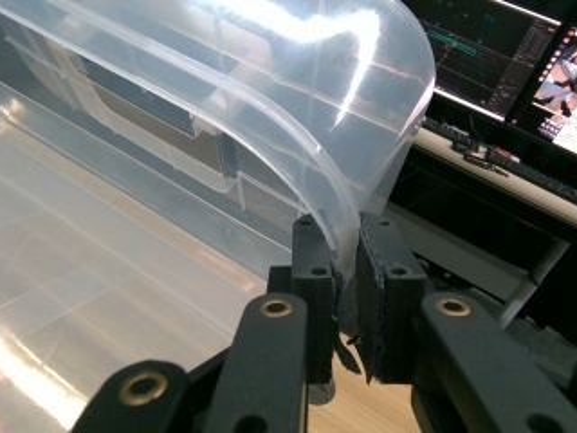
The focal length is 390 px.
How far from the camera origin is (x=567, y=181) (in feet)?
4.54

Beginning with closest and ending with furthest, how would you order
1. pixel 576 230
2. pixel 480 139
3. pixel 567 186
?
pixel 576 230, pixel 567 186, pixel 480 139

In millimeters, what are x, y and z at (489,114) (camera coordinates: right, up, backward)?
(730, 370, -1379)

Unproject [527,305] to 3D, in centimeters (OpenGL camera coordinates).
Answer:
(118.4, -44.2, -187.0)

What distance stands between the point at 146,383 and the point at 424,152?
39.33 inches

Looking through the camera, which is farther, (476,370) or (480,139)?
(480,139)

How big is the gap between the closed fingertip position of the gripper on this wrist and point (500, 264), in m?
1.61

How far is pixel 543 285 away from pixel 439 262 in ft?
2.09

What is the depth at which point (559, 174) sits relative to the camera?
138.8 cm

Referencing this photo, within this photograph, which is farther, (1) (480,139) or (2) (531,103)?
(1) (480,139)

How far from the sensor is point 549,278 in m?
1.78

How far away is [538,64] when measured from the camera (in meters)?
1.27

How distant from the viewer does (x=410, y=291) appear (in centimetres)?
7.2

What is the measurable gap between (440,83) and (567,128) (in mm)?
456

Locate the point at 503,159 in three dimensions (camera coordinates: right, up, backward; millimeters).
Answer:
(721, 190, -1268)

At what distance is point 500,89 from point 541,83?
0.13 metres

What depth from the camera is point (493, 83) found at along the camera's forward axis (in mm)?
1343

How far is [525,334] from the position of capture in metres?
1.80

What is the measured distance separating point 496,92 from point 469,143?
0.24 m

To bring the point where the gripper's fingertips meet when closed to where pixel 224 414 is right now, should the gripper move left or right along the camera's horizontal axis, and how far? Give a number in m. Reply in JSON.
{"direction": "left", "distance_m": 0.023}

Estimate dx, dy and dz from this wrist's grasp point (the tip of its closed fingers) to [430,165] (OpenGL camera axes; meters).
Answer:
(0.347, 0.138, -0.868)

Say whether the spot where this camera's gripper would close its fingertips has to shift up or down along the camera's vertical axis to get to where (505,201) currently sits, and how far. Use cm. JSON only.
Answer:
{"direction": "up", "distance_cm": 4.5}

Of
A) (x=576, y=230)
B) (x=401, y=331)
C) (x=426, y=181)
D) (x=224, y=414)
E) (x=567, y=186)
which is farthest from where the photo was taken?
(x=426, y=181)

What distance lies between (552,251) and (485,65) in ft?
2.31

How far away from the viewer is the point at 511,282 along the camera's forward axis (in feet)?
4.86

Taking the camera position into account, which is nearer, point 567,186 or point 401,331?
point 401,331

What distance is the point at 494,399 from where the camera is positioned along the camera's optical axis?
0.05 meters
